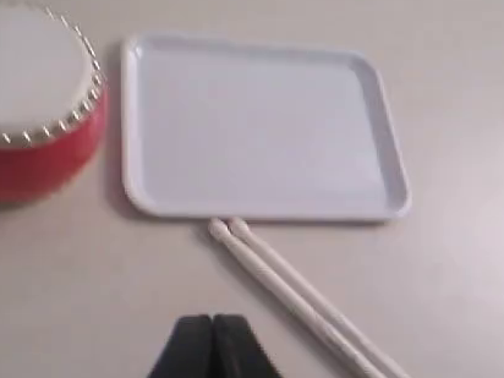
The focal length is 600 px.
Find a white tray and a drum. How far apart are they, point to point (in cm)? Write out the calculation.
White tray: at (250, 131), depth: about 52.8 cm
Drum: at (3, 98), depth: about 36.6 cm
Difference in the image plane: about 16.2 cm
Depth difference = 52.8 - 36.6 = 16.2 cm
Distance = sqrt(difference in the image plane^2 + depth difference^2) = sqrt(16.2^2 + 16.2^2) = 22.9 cm
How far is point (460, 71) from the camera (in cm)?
63.7
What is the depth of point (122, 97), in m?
0.508
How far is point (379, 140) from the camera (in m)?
0.560
